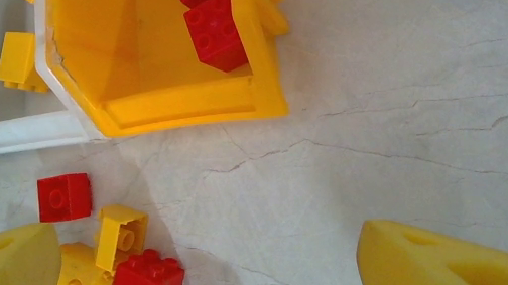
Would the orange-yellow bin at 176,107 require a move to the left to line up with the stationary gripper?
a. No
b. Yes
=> a. No
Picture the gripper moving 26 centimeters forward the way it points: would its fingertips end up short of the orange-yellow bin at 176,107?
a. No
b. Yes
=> a. No
